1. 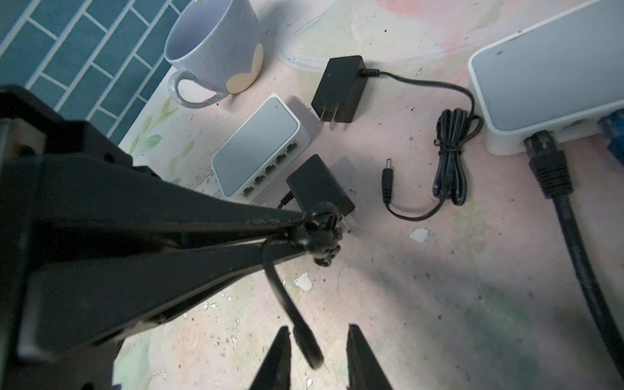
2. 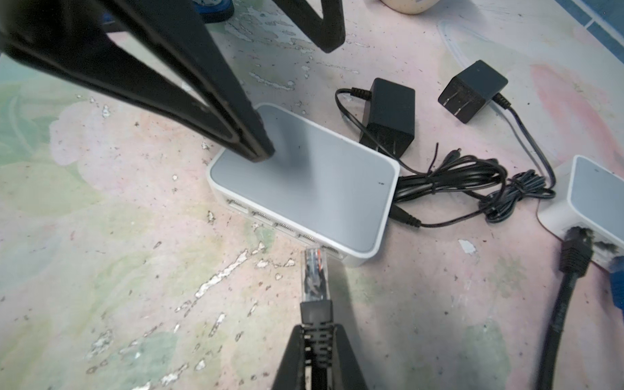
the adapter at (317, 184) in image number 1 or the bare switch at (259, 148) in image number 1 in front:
The adapter
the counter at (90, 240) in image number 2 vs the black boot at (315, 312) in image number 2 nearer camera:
The black boot
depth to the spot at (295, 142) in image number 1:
23 centimetres
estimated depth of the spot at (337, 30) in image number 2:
13 centimetres
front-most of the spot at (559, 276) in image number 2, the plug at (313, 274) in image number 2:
The plug at (313, 274) in image number 2
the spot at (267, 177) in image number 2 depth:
13 centimetres
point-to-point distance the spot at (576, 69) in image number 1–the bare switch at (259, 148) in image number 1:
23 centimetres
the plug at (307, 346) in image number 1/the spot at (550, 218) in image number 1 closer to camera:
The plug at (307, 346) in image number 1
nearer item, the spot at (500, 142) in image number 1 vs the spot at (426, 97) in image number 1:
The spot at (500, 142) in image number 1
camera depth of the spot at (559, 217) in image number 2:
16 centimetres
